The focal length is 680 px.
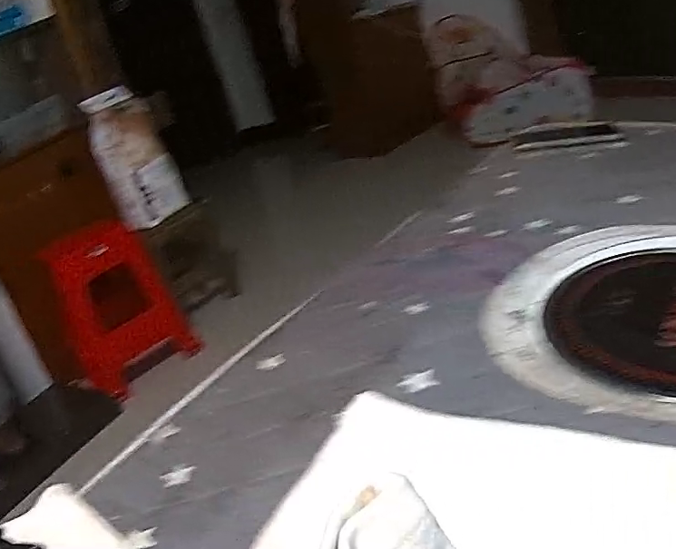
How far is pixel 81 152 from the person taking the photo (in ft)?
7.547

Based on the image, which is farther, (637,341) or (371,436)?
(637,341)

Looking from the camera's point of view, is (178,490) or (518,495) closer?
(518,495)

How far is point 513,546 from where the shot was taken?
0.309 m

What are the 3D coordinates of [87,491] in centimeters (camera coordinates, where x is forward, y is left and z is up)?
(46.2, 18.9, -15.6)

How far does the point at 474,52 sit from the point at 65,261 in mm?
3075

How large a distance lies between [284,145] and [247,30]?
962mm

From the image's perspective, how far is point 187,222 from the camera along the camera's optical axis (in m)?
2.370

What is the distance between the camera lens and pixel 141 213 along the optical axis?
226.3 centimetres

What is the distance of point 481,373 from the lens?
1.543ft

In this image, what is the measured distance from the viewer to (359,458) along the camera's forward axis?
399 millimetres

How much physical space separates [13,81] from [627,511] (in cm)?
251.6

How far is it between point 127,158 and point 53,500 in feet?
6.302

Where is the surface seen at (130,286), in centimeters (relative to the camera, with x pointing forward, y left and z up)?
(213.1, 67.1, -2.2)

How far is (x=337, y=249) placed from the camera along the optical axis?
275.0 centimetres

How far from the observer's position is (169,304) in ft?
7.117

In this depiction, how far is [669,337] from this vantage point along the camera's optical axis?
458mm

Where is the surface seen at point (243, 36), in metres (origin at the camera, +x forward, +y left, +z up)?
(4.937, 0.696, 1.852)

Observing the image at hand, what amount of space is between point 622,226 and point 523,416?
32.6 centimetres

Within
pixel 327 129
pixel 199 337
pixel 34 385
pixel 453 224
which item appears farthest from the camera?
pixel 327 129

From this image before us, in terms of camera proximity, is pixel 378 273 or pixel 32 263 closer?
pixel 378 273

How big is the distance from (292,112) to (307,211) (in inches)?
70.94

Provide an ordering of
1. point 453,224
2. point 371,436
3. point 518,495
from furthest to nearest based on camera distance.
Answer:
point 453,224 → point 371,436 → point 518,495
